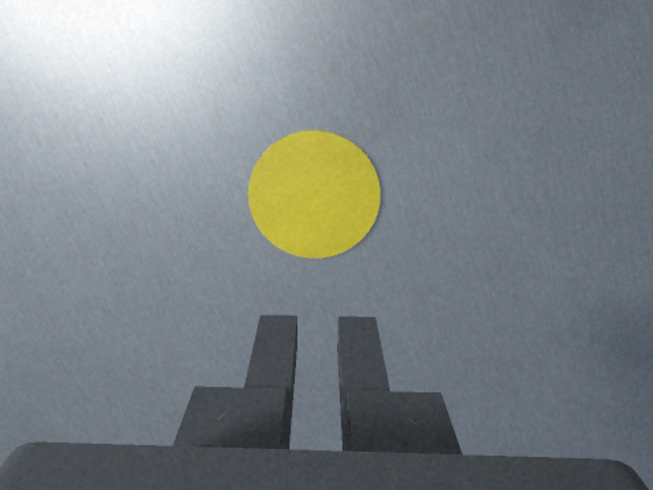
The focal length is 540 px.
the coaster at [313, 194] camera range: 38 cm.
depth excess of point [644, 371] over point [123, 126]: 7 cm.
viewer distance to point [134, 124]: 36 cm.
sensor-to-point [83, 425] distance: 46 cm.
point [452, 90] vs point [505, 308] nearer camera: Point [452, 90].
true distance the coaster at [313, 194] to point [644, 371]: 29 cm.
